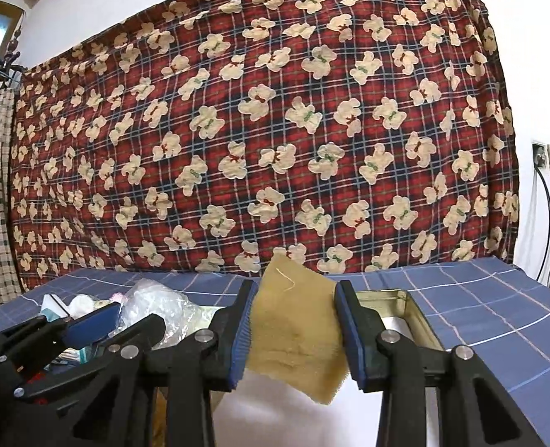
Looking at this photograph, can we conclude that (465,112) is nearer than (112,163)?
Yes

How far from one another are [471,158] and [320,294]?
56.0 cm

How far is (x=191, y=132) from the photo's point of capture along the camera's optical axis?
1.609 ft

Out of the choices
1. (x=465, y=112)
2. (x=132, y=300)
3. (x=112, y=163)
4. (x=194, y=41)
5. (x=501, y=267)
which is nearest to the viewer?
(x=132, y=300)

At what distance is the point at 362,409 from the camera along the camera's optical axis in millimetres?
172

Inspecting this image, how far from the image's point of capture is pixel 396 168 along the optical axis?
1.554 feet

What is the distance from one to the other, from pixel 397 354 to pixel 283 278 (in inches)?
2.82

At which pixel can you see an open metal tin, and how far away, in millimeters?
(406,302), 282 millimeters

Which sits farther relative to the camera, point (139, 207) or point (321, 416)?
point (139, 207)

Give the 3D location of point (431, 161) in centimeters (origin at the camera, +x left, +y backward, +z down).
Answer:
(-32.8, -45.2, -13.2)

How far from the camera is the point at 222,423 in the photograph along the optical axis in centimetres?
16.8

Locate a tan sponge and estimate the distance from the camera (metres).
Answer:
(296, 334), 0.105 metres

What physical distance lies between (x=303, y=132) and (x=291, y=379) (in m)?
0.455

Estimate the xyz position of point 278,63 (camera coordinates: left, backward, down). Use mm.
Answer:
(-2, -440, -320)

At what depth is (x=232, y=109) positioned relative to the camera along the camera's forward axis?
47.2cm

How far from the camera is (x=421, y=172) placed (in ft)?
1.516

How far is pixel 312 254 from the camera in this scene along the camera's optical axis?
532mm

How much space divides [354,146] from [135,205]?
508 millimetres

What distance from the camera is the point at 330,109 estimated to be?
465mm
